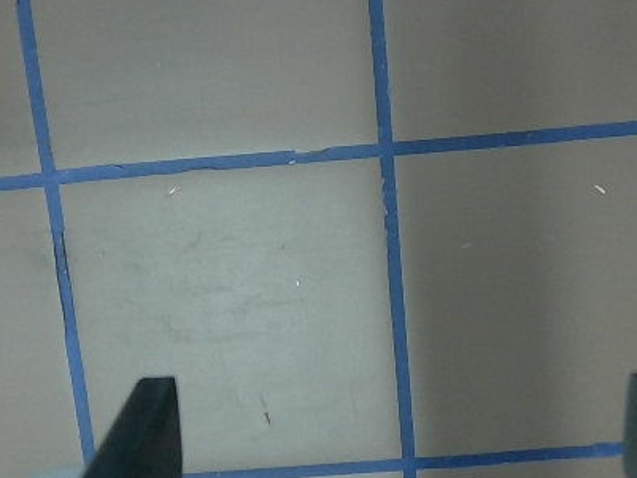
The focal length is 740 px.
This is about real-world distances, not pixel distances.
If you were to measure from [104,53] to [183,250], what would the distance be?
14.9 cm

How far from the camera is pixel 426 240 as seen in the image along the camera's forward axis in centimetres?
53.0

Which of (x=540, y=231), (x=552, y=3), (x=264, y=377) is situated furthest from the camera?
(x=264, y=377)

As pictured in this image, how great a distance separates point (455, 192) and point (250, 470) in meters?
0.26

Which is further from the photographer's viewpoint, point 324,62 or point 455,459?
point 455,459

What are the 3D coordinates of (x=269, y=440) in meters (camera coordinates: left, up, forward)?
(0.037, -0.152, 0.568)

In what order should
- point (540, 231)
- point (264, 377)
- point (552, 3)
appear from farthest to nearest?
point (264, 377), point (540, 231), point (552, 3)

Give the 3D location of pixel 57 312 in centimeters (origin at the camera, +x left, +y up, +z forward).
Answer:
(19.1, -5.4, 55.8)

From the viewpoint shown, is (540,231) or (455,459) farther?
(455,459)

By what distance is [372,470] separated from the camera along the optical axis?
0.57 m

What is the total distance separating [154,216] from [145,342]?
9.5 cm

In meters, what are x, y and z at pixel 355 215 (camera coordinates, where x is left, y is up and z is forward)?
(-0.026, 0.017, 0.530)

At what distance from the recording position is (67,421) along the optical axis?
22.63 inches

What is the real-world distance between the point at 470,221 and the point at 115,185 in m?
0.26

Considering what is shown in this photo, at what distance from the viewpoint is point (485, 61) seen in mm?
502

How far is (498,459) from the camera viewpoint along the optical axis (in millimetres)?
560

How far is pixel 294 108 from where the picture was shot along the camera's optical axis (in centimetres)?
51.7

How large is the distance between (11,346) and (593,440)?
0.44 metres

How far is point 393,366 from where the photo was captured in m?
0.55

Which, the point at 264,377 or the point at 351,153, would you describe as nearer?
the point at 351,153

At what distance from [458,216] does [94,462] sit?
0.43 meters

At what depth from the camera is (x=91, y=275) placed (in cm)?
55.1

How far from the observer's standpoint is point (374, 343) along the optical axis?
1.798 feet
